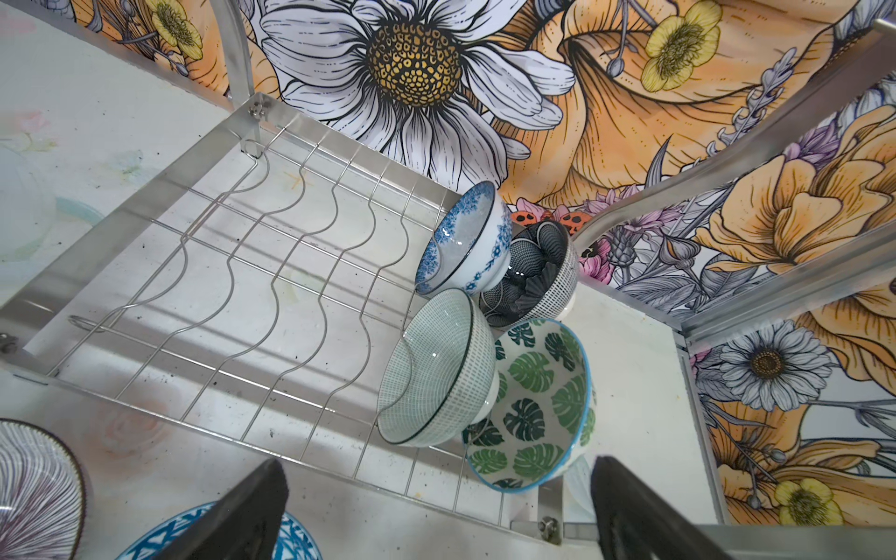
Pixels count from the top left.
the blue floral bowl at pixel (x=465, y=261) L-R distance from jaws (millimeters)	23 right
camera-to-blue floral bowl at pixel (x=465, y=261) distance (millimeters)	248
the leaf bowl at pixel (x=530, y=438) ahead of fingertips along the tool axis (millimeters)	121
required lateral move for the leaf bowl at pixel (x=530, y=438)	right
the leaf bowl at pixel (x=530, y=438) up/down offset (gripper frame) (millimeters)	128 down
